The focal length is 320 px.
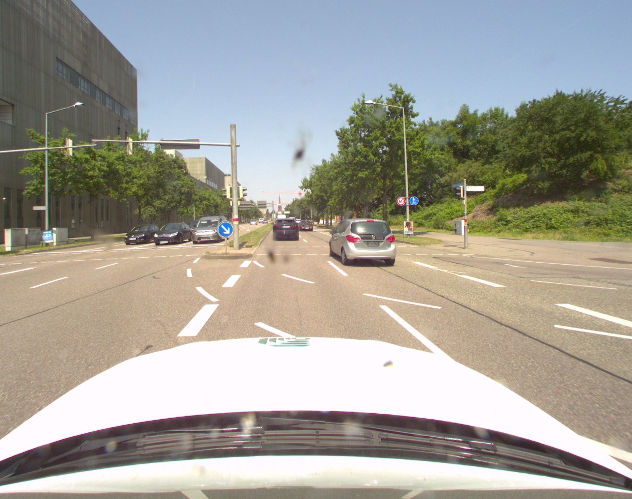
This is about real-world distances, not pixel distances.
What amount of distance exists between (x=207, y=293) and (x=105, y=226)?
42596mm

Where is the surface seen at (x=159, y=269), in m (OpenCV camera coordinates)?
(-4.93, 0.63, 9.56)

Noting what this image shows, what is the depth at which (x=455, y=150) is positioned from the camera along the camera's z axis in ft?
134

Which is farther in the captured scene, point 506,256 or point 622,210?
point 622,210

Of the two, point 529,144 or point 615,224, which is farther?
point 529,144

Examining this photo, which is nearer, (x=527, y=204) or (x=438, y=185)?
(x=527, y=204)

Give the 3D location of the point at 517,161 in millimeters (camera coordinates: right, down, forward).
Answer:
(15616, -6965, 26779)

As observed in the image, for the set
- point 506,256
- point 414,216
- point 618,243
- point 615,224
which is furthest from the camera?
point 414,216

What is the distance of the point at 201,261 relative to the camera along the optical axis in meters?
11.4

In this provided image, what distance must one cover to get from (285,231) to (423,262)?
465 inches

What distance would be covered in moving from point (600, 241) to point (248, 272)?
18831mm

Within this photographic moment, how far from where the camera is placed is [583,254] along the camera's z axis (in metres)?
14.3

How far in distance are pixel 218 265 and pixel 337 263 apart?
4075mm

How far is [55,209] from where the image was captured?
30.5 m

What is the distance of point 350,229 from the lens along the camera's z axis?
10.6 m

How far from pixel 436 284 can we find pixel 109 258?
12.9 metres

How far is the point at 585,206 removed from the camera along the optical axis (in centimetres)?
2325

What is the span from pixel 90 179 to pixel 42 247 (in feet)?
29.5

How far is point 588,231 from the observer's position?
21.3 m

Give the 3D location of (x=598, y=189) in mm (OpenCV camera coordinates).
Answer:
(20051, -4422, 25342)

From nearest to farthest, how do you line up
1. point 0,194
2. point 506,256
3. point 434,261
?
point 434,261 → point 506,256 → point 0,194

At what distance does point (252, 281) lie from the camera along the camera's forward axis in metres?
7.69

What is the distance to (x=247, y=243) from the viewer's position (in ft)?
59.7
